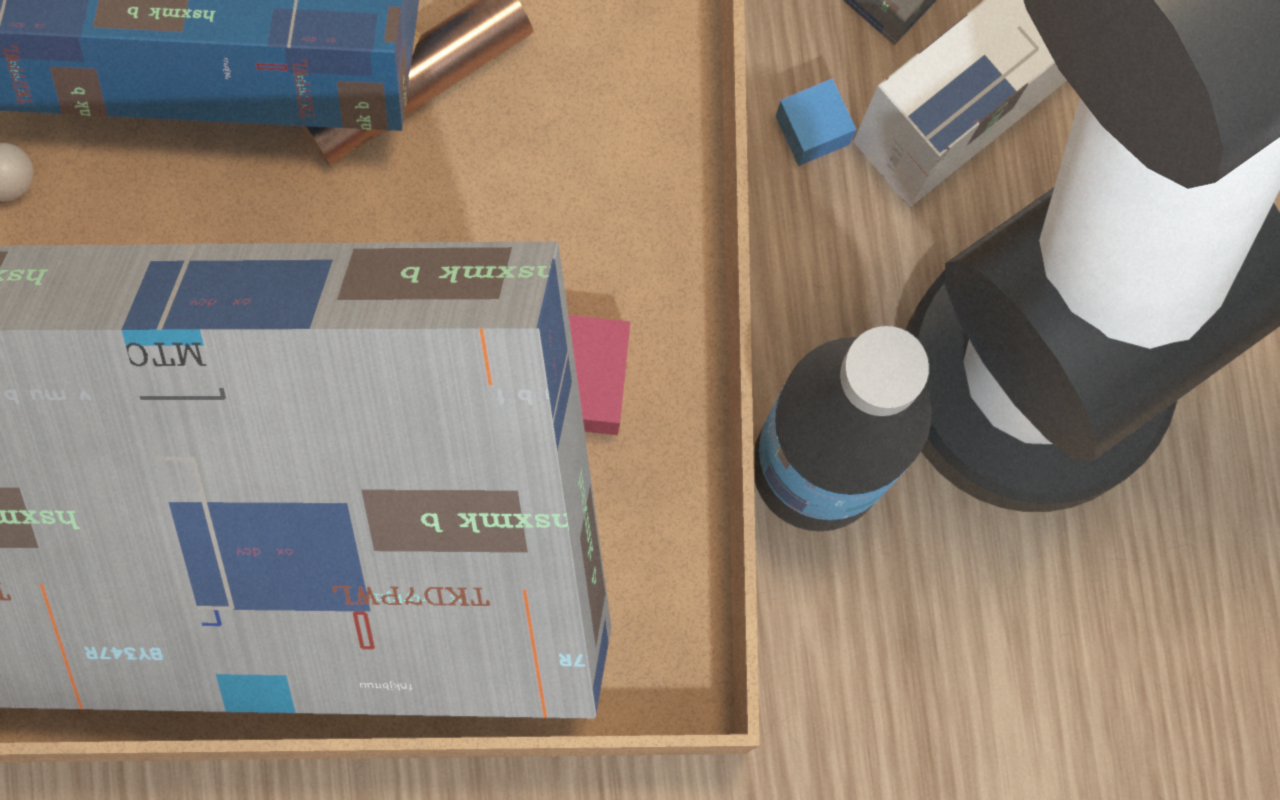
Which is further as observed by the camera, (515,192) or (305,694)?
(515,192)

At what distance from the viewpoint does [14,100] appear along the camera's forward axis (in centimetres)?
114.2

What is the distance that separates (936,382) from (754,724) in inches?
6.96

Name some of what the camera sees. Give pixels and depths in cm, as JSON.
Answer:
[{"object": "bottle", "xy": [844, 429], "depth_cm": 101.0}]

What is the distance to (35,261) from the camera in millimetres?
1007

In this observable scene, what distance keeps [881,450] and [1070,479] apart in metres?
0.163

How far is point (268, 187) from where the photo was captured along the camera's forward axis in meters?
1.194

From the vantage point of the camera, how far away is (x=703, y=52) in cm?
121.4

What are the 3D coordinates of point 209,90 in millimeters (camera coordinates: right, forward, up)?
(-183, 1129, 131)

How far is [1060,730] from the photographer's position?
116.9 centimetres

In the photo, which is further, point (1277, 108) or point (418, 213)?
point (418, 213)

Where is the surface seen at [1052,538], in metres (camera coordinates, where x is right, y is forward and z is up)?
(0.184, 1.184, -0.062)

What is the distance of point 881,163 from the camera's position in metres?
1.197

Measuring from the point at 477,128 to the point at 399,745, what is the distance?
0.955 feet

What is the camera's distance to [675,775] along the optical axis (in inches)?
45.61

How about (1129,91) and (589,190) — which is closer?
(1129,91)

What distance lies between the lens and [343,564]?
103.2 centimetres

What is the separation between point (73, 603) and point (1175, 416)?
1.611 ft
